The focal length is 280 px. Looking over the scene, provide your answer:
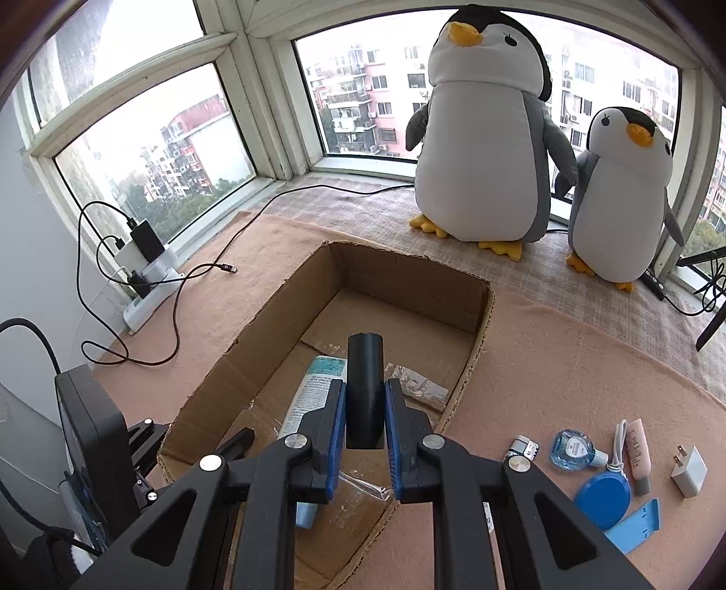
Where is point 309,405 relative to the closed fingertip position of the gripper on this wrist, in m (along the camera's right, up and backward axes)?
(-0.042, -0.031, -0.071)

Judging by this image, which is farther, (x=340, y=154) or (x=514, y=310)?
(x=340, y=154)

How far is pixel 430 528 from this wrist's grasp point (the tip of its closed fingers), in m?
0.128

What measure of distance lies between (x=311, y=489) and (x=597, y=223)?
34.1 centimetres

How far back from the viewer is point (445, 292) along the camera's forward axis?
231 mm

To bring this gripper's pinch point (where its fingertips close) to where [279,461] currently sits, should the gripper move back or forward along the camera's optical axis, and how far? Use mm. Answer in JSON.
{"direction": "back", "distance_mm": 61}

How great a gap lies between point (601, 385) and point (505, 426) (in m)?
0.110

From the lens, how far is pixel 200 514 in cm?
4.5

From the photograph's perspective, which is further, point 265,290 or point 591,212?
point 265,290

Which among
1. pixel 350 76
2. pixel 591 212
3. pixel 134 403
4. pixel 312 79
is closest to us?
pixel 591 212

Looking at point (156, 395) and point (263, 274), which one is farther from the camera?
point (263, 274)

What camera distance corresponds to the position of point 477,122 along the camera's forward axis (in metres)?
0.216

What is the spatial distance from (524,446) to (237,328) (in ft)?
1.025

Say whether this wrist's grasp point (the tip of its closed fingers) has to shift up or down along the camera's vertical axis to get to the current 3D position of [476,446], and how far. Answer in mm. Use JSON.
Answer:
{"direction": "down", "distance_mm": 64}

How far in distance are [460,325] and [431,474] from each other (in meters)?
0.192

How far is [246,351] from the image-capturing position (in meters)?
0.222

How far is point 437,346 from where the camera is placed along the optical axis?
24.1cm

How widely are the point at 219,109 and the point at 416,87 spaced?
38.4 centimetres

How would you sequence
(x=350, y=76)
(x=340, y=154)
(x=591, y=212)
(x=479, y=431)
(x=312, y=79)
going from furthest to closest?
(x=340, y=154) → (x=312, y=79) → (x=350, y=76) → (x=591, y=212) → (x=479, y=431)

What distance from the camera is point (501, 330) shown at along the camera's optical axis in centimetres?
24.3

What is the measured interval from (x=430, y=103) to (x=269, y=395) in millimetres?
356

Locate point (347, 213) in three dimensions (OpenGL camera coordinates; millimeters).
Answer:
(-26, 158, -414)

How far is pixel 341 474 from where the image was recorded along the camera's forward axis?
187 millimetres

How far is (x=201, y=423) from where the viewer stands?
0.642 feet

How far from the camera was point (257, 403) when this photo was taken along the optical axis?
0.781 ft

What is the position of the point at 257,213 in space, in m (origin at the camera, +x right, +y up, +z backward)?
(-0.199, 0.190, -0.472)

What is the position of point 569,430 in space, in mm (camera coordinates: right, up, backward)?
(160, -89, -163)
